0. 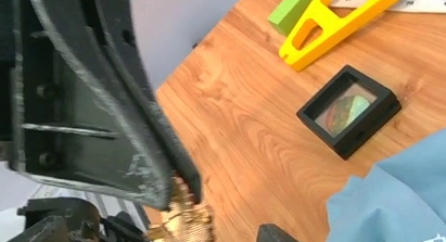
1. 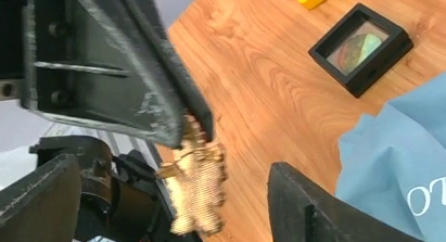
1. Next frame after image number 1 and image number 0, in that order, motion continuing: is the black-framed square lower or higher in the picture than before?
Lower
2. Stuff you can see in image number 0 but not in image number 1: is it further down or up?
Up
